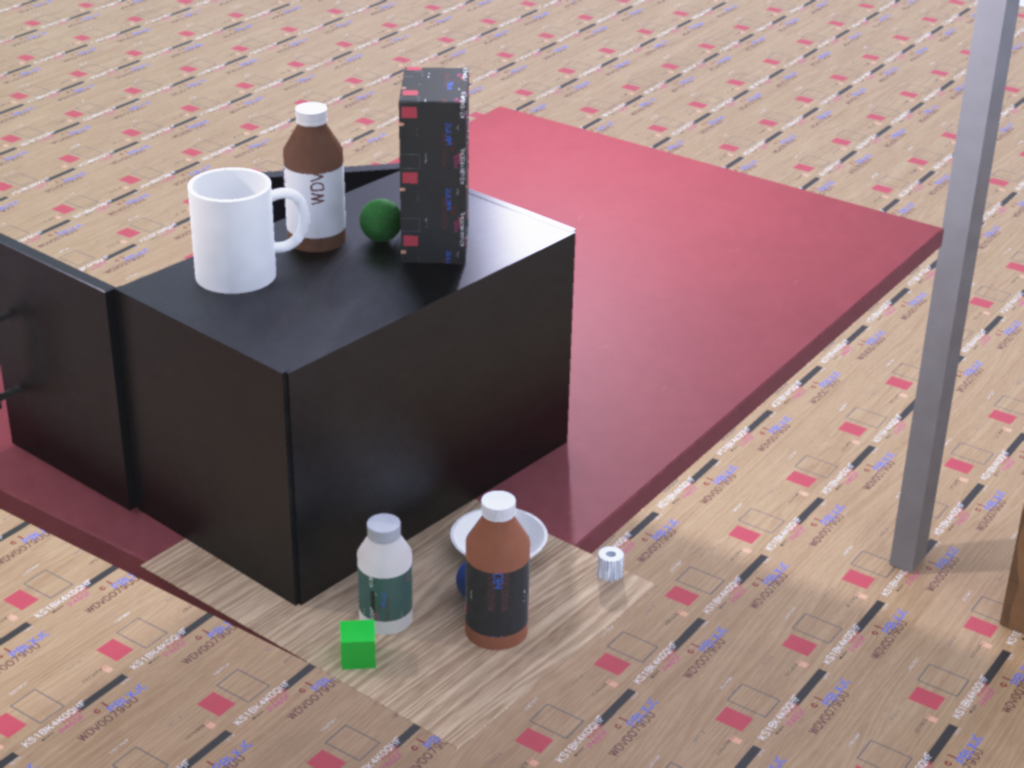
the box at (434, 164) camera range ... 164cm
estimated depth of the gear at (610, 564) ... 167cm
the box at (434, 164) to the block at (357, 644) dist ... 45cm
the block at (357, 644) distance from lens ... 154cm
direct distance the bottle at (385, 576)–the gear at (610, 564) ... 23cm
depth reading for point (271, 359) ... 153cm
